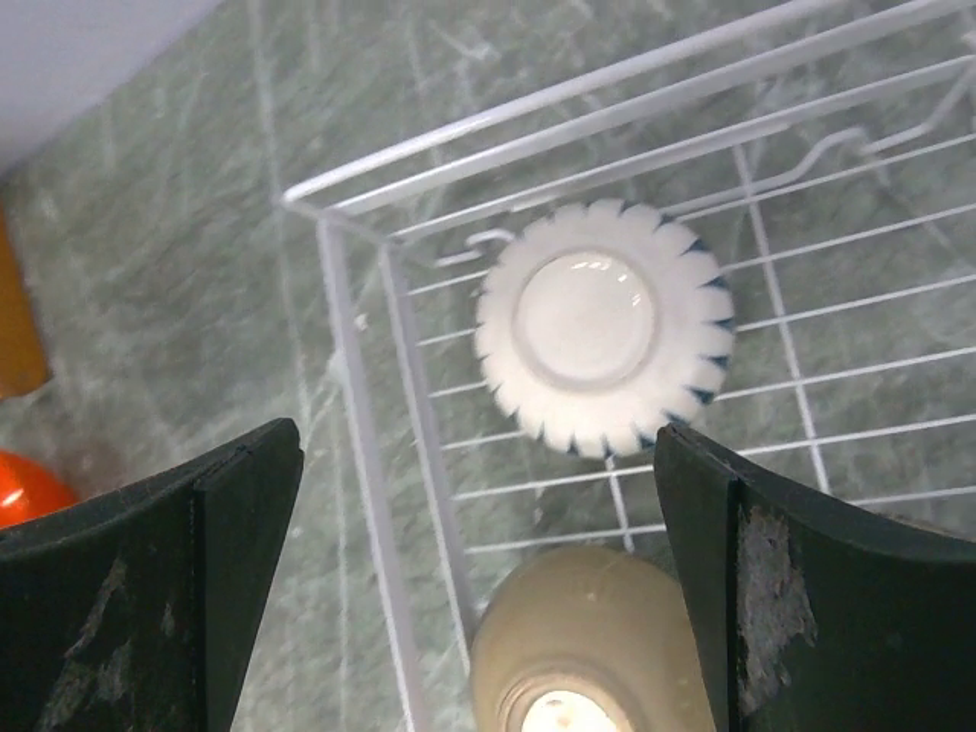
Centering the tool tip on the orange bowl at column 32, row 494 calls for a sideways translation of 31 centimeters left.
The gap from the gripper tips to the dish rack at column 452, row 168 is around 12 centimeters.
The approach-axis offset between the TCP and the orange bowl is 10 centimeters.
